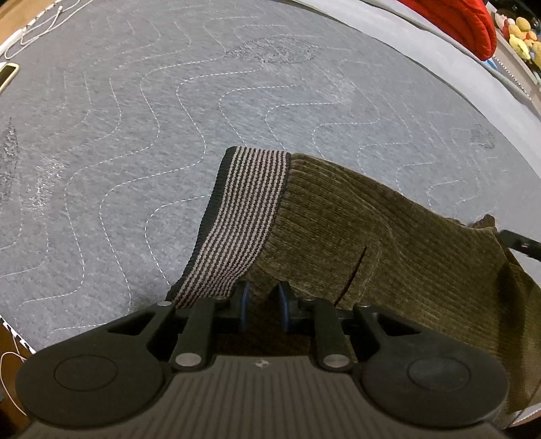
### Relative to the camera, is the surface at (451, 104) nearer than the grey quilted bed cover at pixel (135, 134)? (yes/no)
No.

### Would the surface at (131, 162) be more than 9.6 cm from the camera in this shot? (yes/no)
Yes.

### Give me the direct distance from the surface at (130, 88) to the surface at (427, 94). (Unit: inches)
16.4

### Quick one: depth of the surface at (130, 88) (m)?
0.206

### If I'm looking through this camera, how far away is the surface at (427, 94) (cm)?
29.9

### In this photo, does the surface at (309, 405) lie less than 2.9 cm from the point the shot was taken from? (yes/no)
No.

